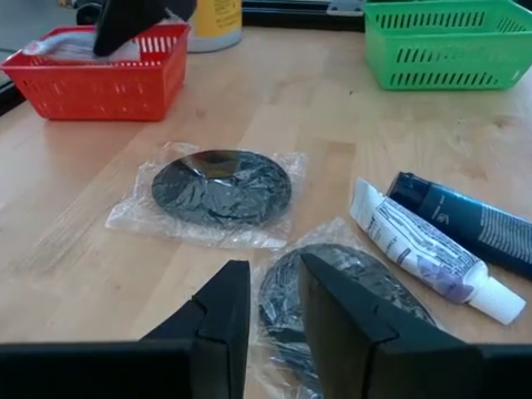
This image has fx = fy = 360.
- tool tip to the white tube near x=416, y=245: 11.5 cm
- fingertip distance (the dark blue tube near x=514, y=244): 16.1 cm
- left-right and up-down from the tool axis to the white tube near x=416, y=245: right 8.3 cm / down 3.0 cm
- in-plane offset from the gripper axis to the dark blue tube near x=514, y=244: right 13.9 cm / down 3.1 cm
